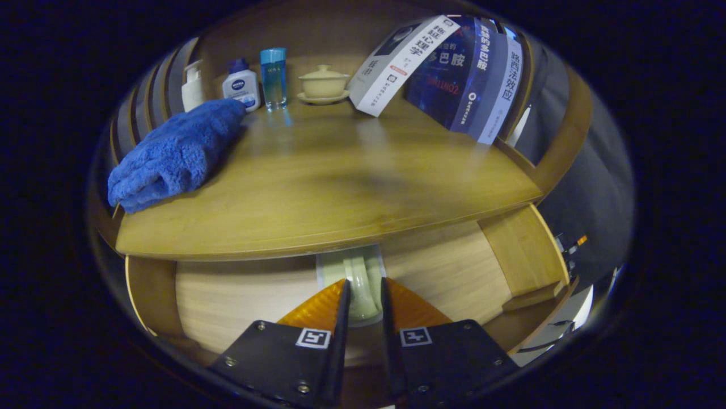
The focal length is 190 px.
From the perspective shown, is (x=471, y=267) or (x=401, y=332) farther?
(x=471, y=267)

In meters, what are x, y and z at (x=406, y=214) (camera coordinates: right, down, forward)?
(0.025, 0.002, 0.118)

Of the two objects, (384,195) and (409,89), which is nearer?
(384,195)

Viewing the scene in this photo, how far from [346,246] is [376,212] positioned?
3.1cm

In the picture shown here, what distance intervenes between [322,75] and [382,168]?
0.687 ft

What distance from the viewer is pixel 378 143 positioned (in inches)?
6.86

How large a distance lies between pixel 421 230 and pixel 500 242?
7.68 inches

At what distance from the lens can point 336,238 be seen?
0.102 m

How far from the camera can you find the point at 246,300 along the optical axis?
16.6cm

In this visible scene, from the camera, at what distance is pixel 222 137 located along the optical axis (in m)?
0.119

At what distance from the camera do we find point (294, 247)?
3.78 inches

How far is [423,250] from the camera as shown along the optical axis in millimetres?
236

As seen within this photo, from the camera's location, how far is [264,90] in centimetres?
19.9

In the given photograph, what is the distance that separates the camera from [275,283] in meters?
0.188

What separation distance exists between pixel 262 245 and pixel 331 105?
269 mm

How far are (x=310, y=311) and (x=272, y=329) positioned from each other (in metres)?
0.033

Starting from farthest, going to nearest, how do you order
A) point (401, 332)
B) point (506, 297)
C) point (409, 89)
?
1. point (409, 89)
2. point (506, 297)
3. point (401, 332)

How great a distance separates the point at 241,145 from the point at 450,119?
27.1cm

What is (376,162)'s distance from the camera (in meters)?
0.152

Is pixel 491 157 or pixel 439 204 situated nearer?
pixel 439 204

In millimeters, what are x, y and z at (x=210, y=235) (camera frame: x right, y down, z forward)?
(-105, 18, 90)

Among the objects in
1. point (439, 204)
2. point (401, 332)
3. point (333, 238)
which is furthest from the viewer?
point (439, 204)

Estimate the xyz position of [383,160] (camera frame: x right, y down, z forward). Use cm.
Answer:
(1.4, -5.1, 15.4)
